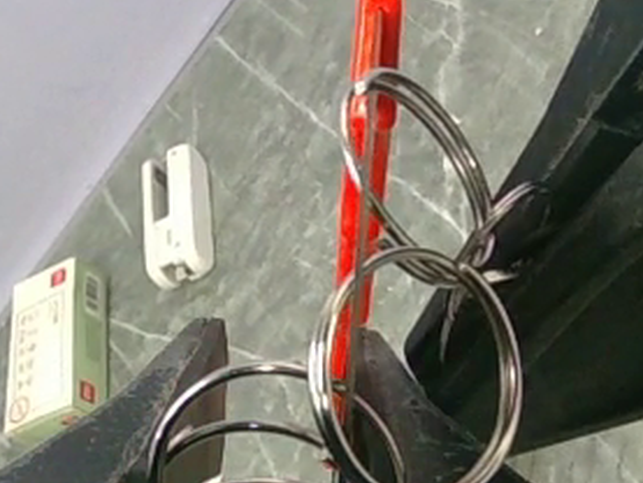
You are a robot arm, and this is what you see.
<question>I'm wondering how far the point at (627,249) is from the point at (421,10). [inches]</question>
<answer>Somewhere around 21.6 in.</answer>
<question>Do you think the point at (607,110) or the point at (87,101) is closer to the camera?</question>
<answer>The point at (607,110) is nearer the lens.</answer>
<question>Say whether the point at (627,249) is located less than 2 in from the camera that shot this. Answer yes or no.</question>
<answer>No</answer>
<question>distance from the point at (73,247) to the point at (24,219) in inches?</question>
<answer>Around 1.9 in.</answer>
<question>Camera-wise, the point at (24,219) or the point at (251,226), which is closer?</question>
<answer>Should be the point at (251,226).</answer>
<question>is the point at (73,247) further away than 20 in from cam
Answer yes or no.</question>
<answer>Yes</answer>
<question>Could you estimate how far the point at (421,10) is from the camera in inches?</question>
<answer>That's 24.2 in.</answer>
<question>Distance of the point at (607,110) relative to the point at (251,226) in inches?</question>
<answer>I'd say 19.5 in.</answer>
